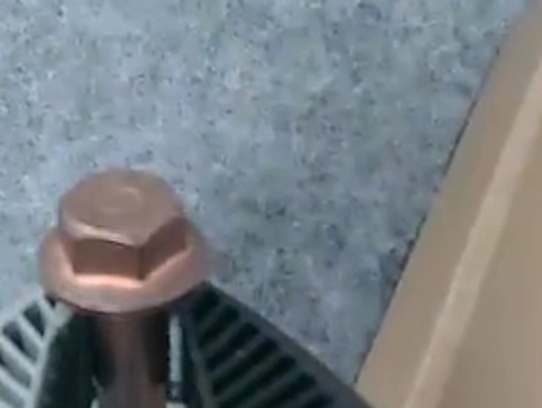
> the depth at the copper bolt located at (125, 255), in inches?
4.1 inches
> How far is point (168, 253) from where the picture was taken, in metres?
0.107 metres
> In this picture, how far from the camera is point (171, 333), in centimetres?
11.3 centimetres
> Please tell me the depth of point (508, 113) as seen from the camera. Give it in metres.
0.187 metres
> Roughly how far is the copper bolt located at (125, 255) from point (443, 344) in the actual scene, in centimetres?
7.9 centimetres
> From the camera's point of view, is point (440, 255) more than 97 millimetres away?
yes
